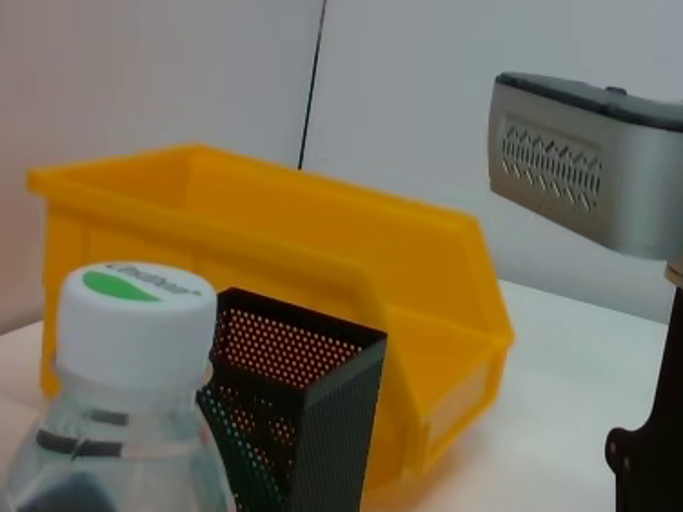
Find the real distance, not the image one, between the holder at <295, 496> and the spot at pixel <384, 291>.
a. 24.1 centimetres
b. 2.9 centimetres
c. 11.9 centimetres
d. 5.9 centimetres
a
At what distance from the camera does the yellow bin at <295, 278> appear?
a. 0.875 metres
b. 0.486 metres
b
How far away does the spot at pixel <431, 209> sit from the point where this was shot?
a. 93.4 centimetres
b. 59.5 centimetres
b
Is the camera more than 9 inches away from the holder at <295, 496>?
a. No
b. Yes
b
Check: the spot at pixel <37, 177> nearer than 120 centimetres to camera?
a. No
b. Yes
b
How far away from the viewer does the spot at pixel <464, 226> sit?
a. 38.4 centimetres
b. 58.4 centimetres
b
